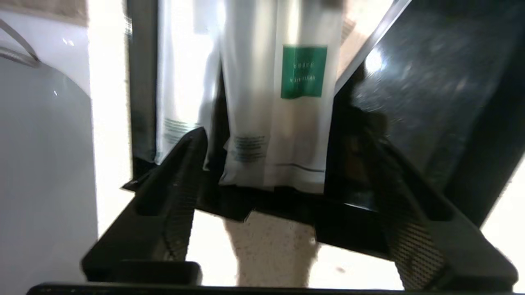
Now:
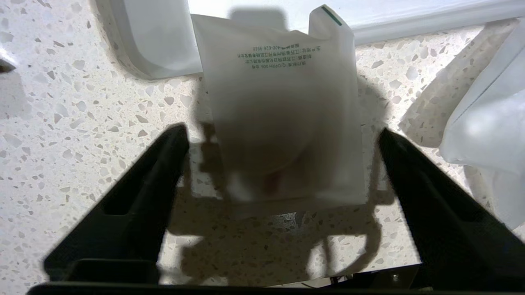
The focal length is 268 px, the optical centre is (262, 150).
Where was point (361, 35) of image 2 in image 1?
out of view
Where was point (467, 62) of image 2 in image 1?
out of view
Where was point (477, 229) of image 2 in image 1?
on the gripper
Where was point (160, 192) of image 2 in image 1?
on the gripper
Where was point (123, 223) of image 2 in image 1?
on the gripper
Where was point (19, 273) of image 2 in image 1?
out of view
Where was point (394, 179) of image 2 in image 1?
on the gripper
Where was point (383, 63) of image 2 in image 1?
out of view
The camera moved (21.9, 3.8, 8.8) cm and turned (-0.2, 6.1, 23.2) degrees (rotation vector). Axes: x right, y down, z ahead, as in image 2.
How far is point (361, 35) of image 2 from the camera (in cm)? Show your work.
Match in image 1: out of view, so can't triangulate
Depth by eye ≈ 11.4 cm
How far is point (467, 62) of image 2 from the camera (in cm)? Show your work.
Match in image 1: out of view, so can't triangulate
Depth by eye ≈ 11.8 cm
